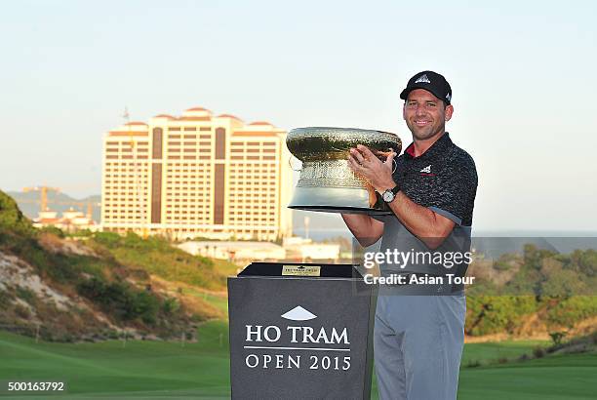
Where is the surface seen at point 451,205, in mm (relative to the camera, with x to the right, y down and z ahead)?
(470, 17, 2895)

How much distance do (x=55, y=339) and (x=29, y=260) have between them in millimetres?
4409

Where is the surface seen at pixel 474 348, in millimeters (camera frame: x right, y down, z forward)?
(3275, 2767, 17500)

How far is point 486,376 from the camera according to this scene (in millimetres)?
10398

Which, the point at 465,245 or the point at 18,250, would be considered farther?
the point at 18,250

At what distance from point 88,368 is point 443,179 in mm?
11130

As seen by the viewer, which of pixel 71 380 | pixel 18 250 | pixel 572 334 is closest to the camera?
pixel 71 380

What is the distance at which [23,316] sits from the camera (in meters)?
20.9

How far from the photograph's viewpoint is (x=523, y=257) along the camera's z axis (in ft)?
41.5

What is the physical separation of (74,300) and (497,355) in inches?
457

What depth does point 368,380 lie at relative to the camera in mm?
3293

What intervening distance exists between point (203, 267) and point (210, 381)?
23.0m

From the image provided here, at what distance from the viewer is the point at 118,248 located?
37844 millimetres

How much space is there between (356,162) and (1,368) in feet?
33.9

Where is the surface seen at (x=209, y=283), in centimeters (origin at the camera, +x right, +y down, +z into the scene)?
(-340, 318, 3588)

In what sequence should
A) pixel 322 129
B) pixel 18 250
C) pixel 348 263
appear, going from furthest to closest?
1. pixel 18 250
2. pixel 348 263
3. pixel 322 129

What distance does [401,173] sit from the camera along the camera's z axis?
3035 millimetres

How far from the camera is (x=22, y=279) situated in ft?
74.7

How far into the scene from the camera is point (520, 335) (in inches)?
674

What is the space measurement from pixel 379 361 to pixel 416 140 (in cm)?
73

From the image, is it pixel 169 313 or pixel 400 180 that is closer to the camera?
pixel 400 180

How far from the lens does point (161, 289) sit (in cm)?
3075

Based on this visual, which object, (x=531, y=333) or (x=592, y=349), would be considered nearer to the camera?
(x=592, y=349)
